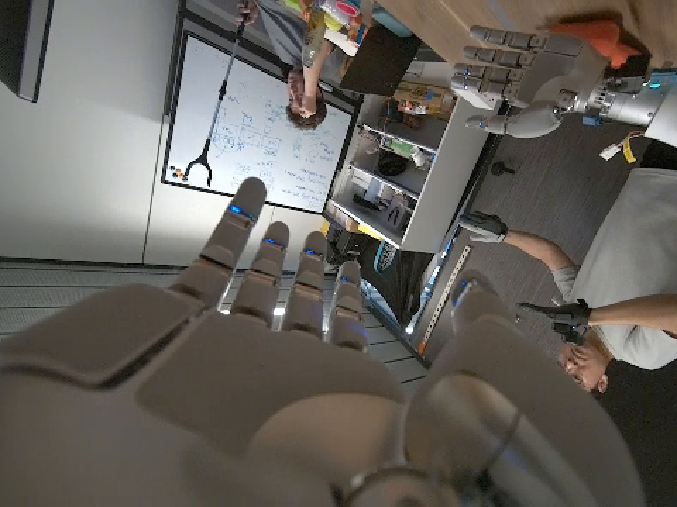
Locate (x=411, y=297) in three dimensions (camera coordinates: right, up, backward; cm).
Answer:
(62.7, -35.0, -260.6)

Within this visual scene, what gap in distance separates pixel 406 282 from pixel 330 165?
3.591 feet

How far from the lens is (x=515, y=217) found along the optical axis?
202.8cm

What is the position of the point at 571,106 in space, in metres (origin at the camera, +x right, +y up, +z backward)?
(0.308, 0.179, -0.394)

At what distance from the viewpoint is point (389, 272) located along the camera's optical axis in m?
2.706

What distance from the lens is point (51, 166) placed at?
1.934 m

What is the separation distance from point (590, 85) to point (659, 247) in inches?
41.46

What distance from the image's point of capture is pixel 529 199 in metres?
1.965

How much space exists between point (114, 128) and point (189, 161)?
1.437 ft

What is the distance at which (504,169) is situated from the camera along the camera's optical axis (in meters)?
2.099

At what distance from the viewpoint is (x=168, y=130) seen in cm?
190.7

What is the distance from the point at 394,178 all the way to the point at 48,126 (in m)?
2.186

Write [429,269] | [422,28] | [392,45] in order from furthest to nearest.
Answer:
1. [429,269]
2. [392,45]
3. [422,28]

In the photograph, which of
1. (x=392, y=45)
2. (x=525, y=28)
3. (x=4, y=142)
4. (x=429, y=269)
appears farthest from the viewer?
(x=429, y=269)

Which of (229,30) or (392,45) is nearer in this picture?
(392,45)

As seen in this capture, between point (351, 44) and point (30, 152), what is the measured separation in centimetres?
187.9

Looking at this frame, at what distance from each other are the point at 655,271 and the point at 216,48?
7.408ft

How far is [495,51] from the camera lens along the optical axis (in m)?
0.478

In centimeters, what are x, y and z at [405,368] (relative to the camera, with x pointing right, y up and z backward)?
(52.6, -82.2, -236.2)

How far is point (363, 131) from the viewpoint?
2.546m

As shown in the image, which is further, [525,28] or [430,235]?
[430,235]

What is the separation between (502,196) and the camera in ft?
6.906
